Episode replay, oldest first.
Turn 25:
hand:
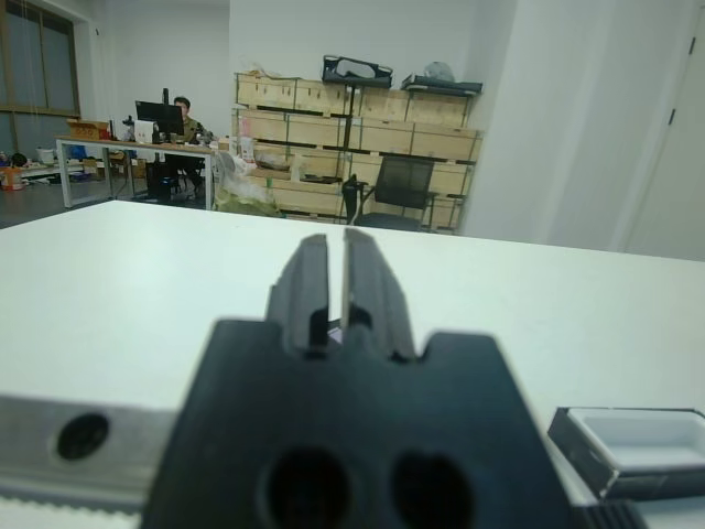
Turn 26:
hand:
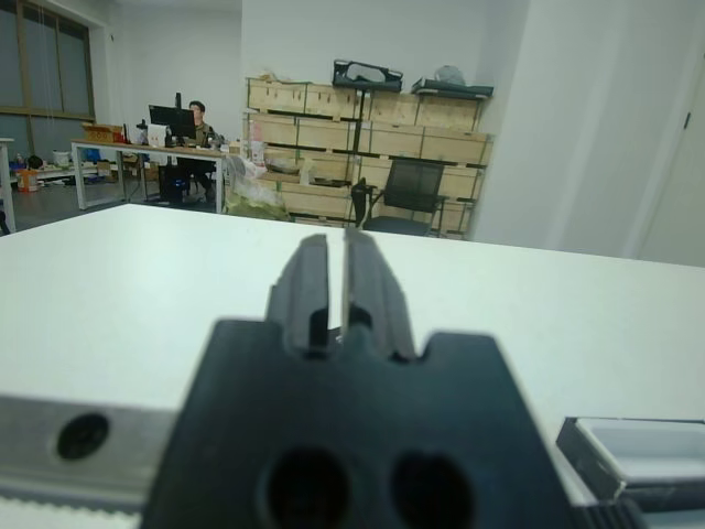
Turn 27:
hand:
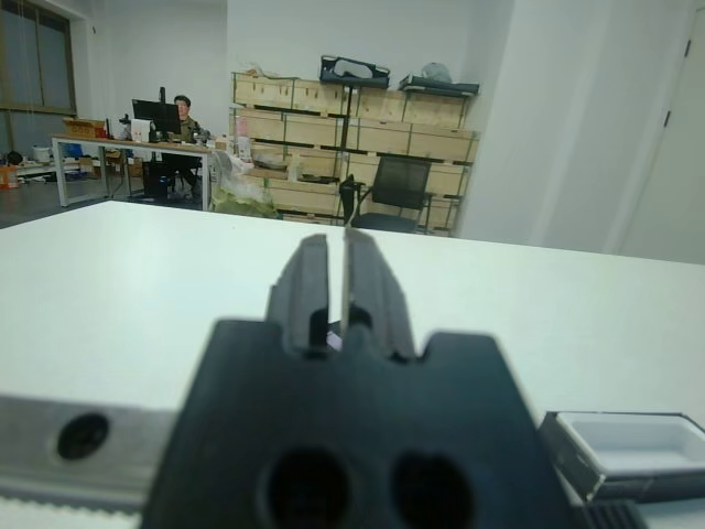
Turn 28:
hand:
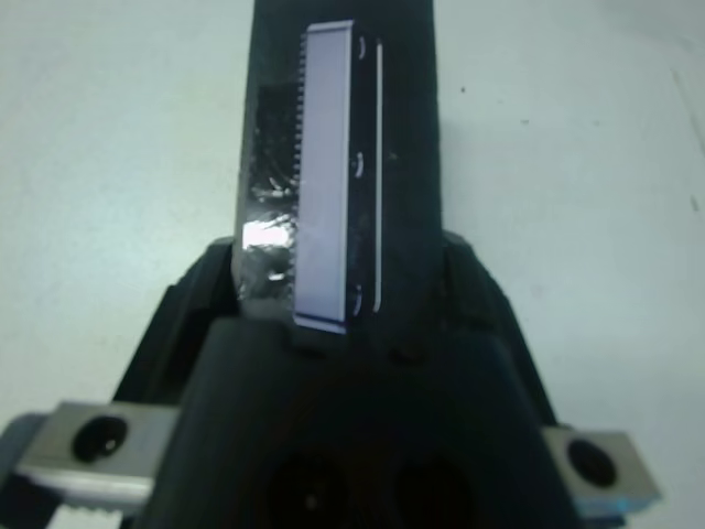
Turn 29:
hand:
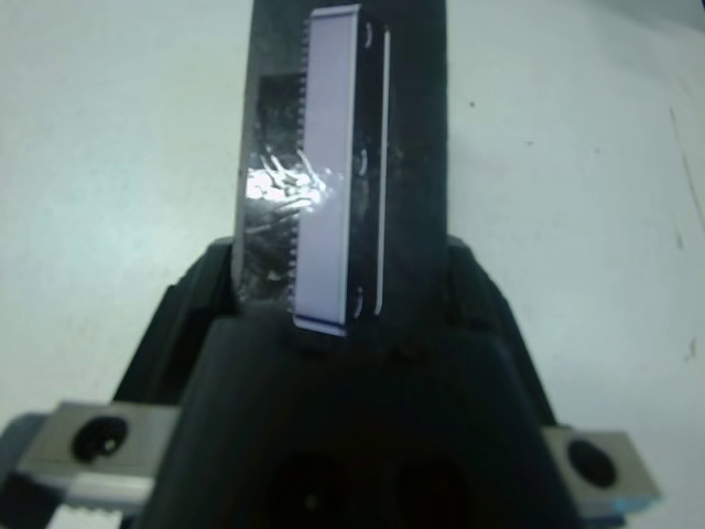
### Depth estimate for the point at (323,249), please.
About 8 cm

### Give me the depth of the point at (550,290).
About 14 cm

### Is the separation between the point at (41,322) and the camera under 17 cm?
Yes

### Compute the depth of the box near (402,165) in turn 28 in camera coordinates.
About 9 cm

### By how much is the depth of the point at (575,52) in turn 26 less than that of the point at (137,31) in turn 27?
172 cm

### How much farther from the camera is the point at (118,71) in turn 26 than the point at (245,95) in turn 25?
132 cm

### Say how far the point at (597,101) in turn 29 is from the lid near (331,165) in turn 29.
About 17 cm

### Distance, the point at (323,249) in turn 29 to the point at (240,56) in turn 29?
About 11 cm

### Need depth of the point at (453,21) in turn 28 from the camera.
About 15 cm

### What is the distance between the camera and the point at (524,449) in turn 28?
About 5 cm

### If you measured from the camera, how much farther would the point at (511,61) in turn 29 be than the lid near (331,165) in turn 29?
About 8 cm

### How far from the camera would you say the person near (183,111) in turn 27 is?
About 332 cm

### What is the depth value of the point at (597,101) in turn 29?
About 17 cm

